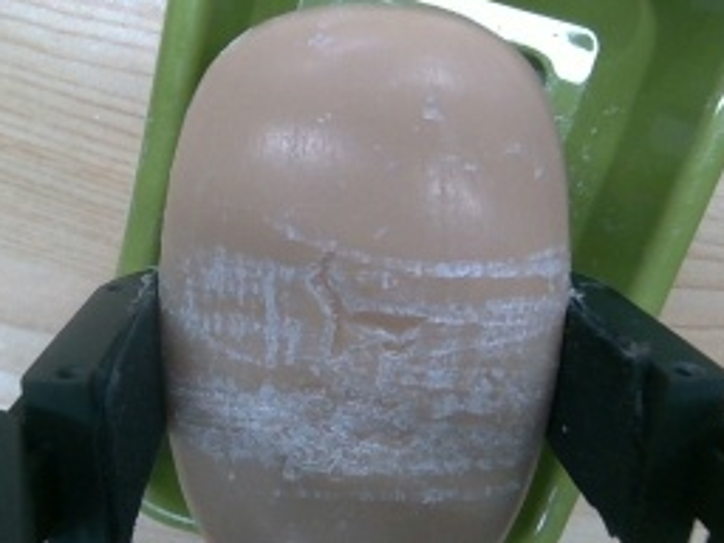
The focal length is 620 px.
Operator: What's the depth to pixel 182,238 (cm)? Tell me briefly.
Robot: About 7.5 cm.
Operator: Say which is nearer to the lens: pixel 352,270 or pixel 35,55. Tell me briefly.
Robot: Pixel 352,270.
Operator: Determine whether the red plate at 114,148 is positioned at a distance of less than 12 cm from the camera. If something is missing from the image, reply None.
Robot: None
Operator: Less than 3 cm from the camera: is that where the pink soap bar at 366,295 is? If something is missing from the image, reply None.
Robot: no
